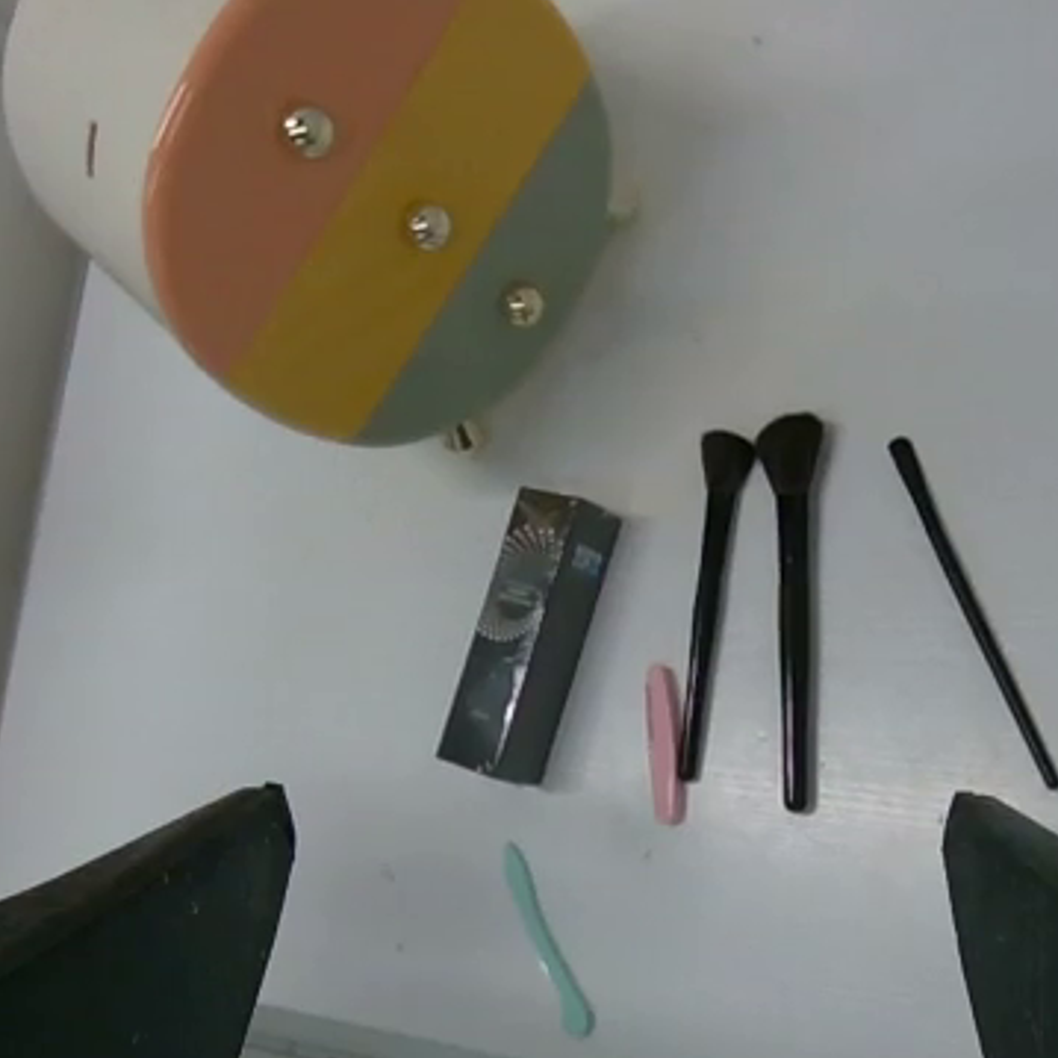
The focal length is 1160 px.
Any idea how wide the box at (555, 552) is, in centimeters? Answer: About 5 centimeters, judging by the image.
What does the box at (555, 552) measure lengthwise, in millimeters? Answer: I'd put the box at (555, 552) at 142 millimeters.
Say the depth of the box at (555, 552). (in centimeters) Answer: Somewhere near 58 centimeters.
